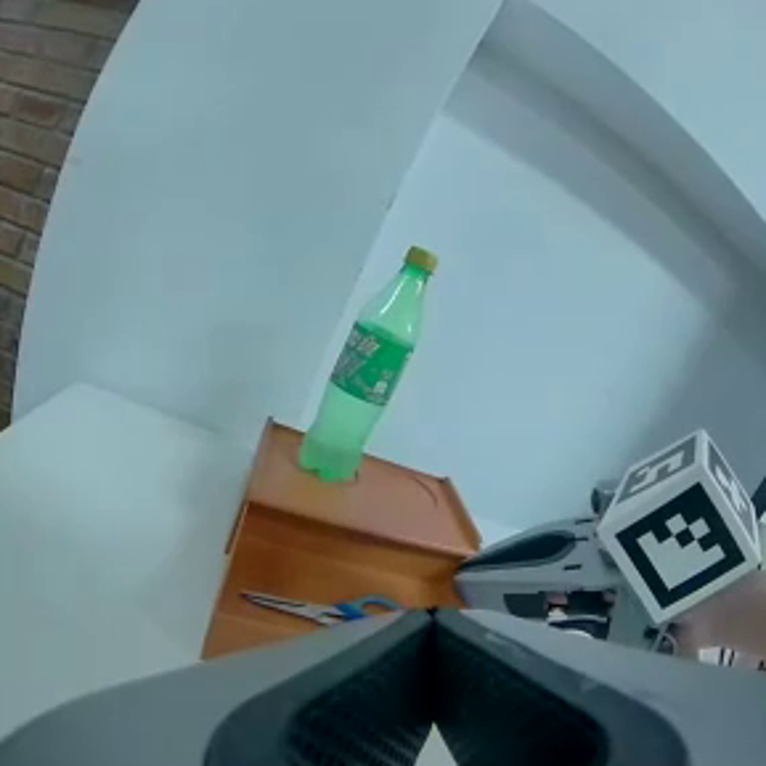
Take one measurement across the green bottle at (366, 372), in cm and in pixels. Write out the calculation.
Actual size: about 23.5 cm
Opposite edges: (320, 475), (422, 250)
Apparent size = sqrt((422 - 320)^2 + (475 - 250)^2) = 247 px
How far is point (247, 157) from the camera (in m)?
0.391
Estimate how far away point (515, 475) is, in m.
0.852
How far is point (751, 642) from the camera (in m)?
0.186
